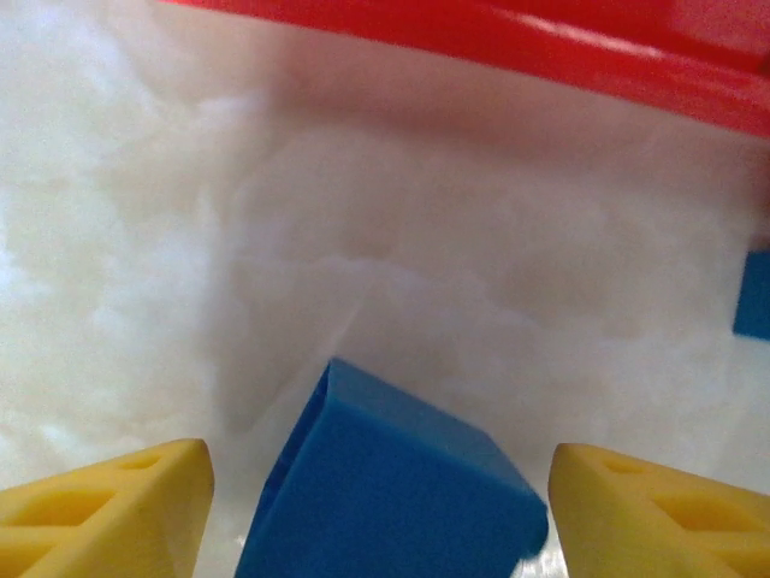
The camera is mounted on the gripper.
Q1. lateral offset of the blue brick at [397, 481] from the gripper fingers in inches? Tell me briefly.
A1. 0.1 inches to the right, roughly.

Q2. Where along the depth axis is the blue brick at [397, 481], counting from the camera in inches? Tell me briefly.
A2. The depth is 2.7 inches.

